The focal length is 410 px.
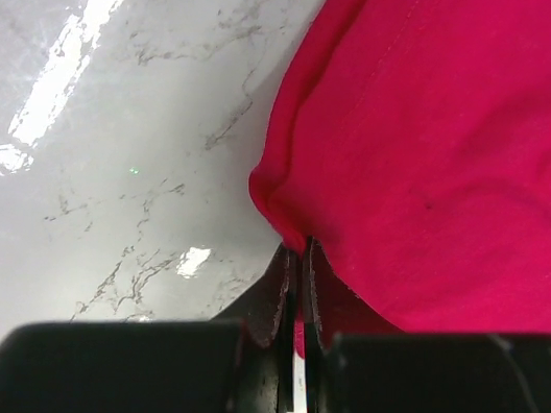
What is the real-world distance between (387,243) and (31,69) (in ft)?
0.431

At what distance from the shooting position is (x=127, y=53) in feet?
0.383

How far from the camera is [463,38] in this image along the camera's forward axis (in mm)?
131

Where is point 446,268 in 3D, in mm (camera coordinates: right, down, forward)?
(74, 27, 173)

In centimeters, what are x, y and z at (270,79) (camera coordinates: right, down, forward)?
(-0.1, -4.0, 12.7)

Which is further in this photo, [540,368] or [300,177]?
[300,177]

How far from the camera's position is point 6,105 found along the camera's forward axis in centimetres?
11.7

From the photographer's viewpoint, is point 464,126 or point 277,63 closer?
point 277,63

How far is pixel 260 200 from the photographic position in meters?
0.141

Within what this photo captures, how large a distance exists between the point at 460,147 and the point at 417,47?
0.139 ft

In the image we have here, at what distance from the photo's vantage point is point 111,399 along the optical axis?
0.103 feet

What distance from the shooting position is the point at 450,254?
17.1cm

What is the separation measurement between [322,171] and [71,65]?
0.082 m

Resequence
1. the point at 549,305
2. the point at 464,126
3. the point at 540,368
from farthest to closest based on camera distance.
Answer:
the point at 549,305, the point at 464,126, the point at 540,368

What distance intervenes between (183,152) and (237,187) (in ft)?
0.070

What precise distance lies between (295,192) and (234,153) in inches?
0.99

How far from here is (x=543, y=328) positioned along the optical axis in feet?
0.673

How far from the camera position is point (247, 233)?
14.9cm

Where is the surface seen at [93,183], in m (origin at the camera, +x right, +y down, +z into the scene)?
(-0.057, -0.007, 0.131)

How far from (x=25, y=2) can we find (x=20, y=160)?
4.3 centimetres

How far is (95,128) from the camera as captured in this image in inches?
4.89

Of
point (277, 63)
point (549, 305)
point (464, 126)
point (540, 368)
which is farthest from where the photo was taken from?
point (549, 305)
